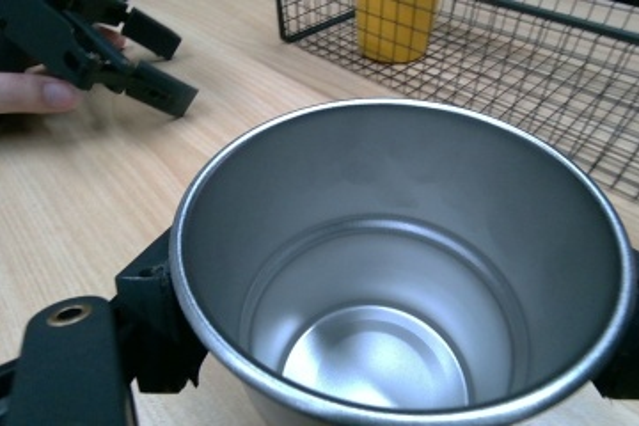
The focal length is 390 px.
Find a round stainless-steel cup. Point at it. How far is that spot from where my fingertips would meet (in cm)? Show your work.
Where the fingertips would meet: at (376, 235), depth ≈ 11.2 cm
Round stainless-steel cup: at (402, 261), depth ≈ 12.2 cm
Forward = object depth − fingertip depth = 12.2 − 11.2 = 1.0 cm
Right of the fingertips ≈ 0.9 cm
Down from the fingertips ≈ 0.9 cm
Distance = √(forward² + right² + down²) = √(1.0² + 0.9² + 0.9²) = 1.6 cm
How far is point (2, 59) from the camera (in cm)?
23.5
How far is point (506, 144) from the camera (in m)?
0.092
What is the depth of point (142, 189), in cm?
22.1
